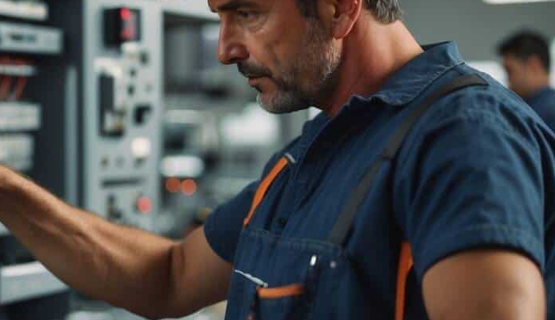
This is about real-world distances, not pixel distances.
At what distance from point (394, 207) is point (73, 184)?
1.32 metres

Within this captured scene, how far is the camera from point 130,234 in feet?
6.07

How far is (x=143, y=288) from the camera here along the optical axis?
1.81m

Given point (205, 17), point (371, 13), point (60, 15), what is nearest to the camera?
point (371, 13)

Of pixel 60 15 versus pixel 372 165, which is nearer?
pixel 372 165

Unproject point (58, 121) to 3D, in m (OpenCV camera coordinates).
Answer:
(-0.59, -0.10, 2.35)

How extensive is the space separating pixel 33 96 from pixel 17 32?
10.9 inches

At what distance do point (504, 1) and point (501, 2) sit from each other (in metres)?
0.02

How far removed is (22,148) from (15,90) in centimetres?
16

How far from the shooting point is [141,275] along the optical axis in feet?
5.93

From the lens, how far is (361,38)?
146 cm

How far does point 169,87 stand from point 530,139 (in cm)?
675

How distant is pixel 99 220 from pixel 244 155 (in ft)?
20.6

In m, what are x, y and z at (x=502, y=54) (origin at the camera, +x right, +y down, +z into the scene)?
(1.03, -0.48, 4.22)

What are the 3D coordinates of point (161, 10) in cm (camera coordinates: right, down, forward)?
(-35, -45, 266)

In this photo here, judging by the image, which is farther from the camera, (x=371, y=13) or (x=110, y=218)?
(x=110, y=218)

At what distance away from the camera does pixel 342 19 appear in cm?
143

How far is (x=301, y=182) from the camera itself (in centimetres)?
148

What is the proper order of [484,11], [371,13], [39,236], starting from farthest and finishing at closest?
[484,11], [39,236], [371,13]

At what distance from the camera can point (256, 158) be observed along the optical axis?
8.18m

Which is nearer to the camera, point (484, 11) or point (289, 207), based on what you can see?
point (289, 207)

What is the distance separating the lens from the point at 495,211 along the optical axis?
1.11 m

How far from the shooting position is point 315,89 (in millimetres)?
1456
